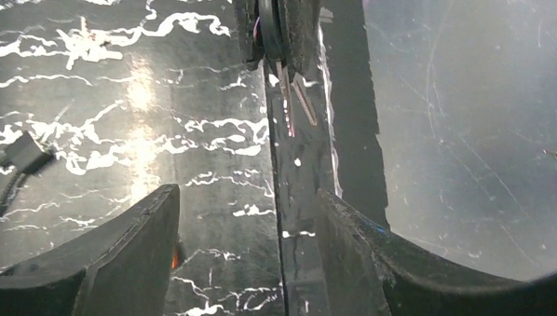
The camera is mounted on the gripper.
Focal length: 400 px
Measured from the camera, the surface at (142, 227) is 9.8 cm away.
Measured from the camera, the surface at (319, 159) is 44.5 cm away.
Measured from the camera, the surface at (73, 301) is 6.0 cm away.
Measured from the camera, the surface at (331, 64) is 46.1 cm away.
